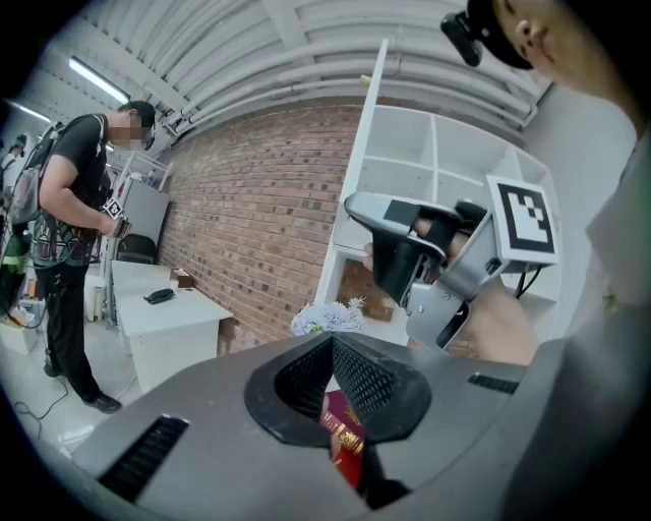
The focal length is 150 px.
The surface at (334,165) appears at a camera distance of 0.83 metres.
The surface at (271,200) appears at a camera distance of 0.90 metres.
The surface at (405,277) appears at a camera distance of 0.16 metres.
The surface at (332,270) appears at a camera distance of 0.45 metres.
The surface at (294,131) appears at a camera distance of 0.94 metres.
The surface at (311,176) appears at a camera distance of 0.85 metres.
